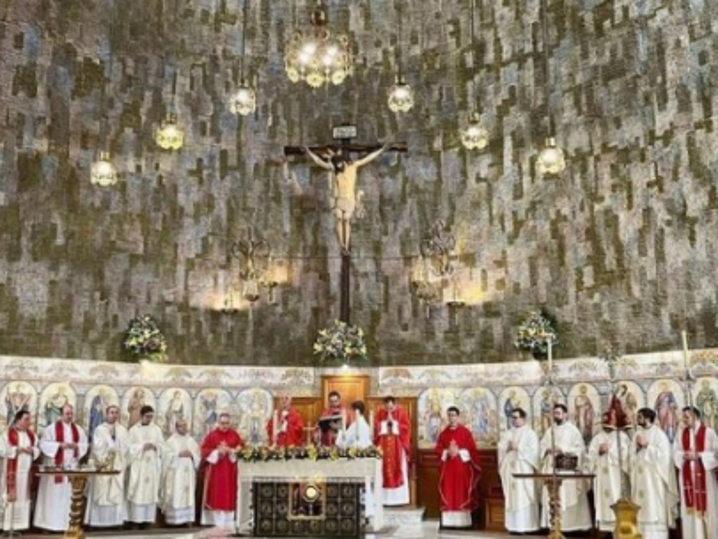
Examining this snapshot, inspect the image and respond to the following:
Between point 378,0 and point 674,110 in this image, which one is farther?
point 378,0

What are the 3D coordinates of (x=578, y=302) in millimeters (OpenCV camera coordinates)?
(4226, 631, 16386)

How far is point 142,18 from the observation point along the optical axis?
1845 cm

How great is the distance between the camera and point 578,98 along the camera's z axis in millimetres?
17006

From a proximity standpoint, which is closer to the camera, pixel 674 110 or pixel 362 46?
pixel 674 110

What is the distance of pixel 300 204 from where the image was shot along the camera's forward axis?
18.9 m

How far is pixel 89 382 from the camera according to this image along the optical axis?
1652cm

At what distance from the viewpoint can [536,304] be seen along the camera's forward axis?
55.4ft

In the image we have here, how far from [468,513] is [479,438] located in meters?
1.56

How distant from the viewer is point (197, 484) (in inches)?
657

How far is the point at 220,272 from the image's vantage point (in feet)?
60.0

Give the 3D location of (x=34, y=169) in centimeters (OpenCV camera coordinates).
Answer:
(-641, -198, 1668)

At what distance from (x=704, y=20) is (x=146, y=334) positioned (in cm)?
1212

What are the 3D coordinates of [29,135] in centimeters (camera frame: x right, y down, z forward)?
(-653, -265, 1673)

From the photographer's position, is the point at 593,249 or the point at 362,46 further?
the point at 362,46

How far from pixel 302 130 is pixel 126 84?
3937mm

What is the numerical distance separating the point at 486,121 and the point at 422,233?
8.96 feet

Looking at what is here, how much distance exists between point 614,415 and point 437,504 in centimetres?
427

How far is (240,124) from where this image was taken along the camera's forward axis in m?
18.9

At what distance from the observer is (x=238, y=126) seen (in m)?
18.9

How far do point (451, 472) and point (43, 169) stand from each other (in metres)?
9.94
